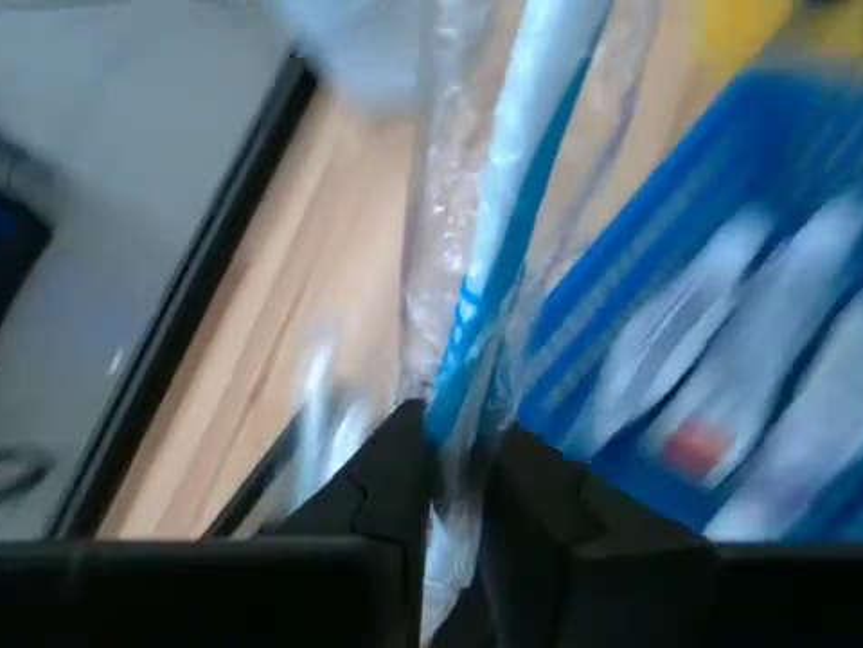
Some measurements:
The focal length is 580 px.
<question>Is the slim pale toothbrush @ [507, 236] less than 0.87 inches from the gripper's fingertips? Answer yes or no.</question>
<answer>no</answer>
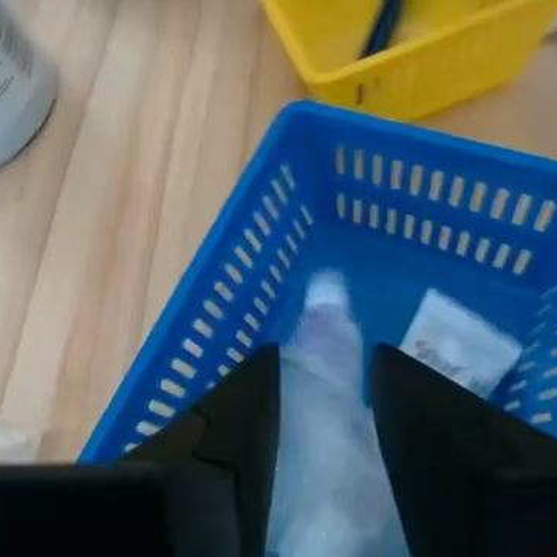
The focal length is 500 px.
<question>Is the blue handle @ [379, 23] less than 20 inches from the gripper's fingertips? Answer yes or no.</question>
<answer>yes</answer>
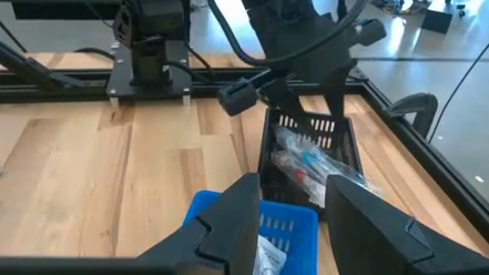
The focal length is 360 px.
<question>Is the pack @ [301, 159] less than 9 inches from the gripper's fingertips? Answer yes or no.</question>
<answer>no</answer>
